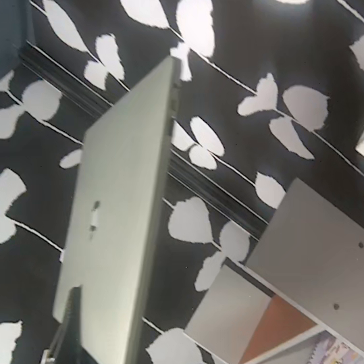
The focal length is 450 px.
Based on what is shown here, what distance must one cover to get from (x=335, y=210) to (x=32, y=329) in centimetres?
54.5

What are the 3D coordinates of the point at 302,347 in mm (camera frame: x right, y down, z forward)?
(231, 294, 810)

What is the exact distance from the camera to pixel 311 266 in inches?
20.90

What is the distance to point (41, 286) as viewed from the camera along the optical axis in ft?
2.78

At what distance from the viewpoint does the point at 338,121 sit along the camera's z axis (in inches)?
26.23

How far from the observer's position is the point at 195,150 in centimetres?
94.2

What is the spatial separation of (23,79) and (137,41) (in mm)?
302

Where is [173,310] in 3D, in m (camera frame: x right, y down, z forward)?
(-0.009, 0.233, 0.877)

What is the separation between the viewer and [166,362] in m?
0.83

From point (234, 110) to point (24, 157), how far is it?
0.42m

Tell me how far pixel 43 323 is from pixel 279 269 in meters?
0.48

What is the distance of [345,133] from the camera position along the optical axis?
26.49 inches

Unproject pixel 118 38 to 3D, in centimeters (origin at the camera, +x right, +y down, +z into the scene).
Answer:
(-9.7, -22.5, 84.8)

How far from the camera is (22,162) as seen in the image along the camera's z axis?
3.068 ft

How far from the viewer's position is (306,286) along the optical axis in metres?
0.52

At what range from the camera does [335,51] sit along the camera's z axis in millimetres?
591

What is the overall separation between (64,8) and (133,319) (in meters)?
0.71
